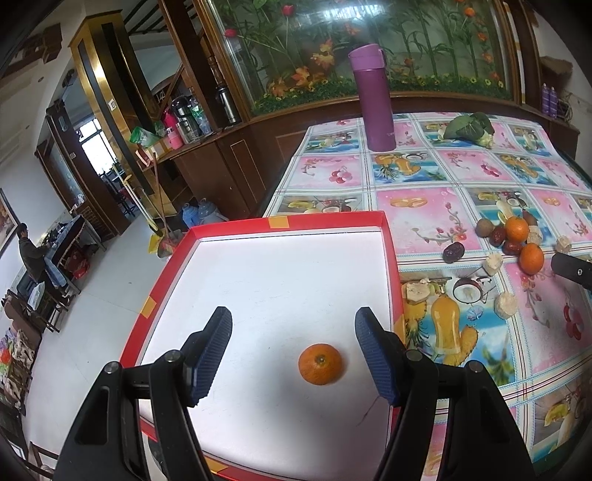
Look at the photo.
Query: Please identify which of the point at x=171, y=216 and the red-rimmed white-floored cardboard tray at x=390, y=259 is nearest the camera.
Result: the red-rimmed white-floored cardboard tray at x=390, y=259
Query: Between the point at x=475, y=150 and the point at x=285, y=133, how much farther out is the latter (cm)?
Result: approx. 93.8 centimetres
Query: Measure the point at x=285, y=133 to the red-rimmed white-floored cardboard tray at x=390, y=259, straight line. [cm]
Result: approx. 130.8 centimetres
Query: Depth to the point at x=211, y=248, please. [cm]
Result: approx. 30.3 centimetres
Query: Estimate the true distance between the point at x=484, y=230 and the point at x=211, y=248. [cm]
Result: approx. 35.0 centimetres
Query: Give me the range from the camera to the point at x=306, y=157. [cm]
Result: approx. 45.3 centimetres
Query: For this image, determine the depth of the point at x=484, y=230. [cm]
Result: approx. 19.2 centimetres
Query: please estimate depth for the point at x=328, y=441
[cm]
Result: approx. 11.9 centimetres
